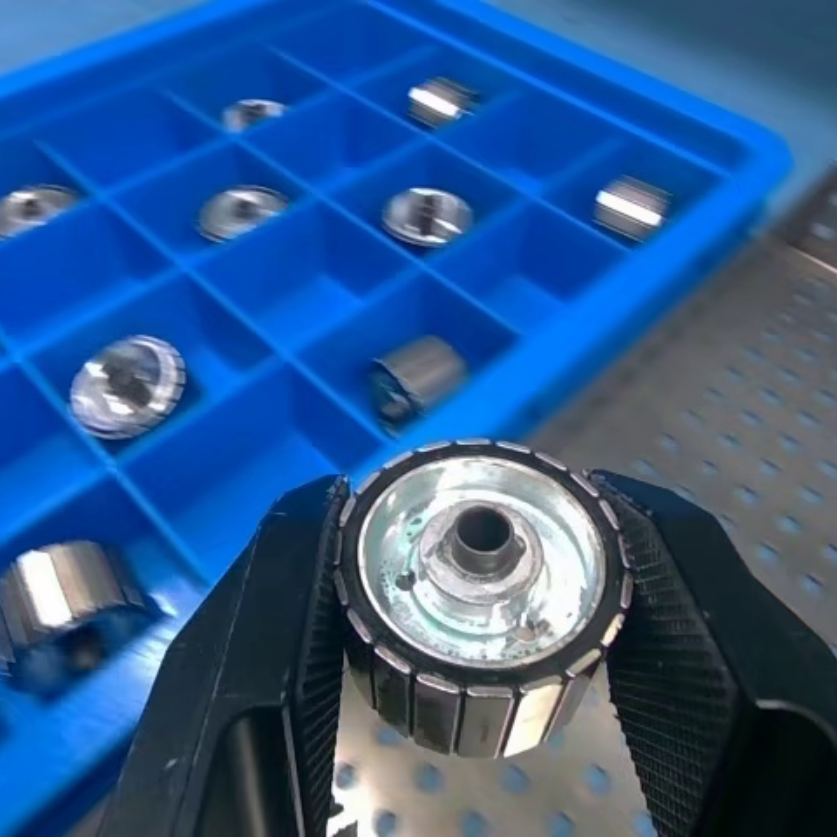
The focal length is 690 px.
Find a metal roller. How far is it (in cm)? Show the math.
Pixel: (483, 583)
Edges: (472, 756), (492, 443)
Size in pixels = √((492 - 472)² + (756 - 443)²) = 314 px
True size ≈ 3.8 cm
Distance from the camera = focal length × true size / size in pixels = 690 × 3.8 / 314 = 8.4 cm
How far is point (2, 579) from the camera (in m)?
0.169
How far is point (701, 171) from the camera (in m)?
0.263
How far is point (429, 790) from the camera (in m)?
0.173
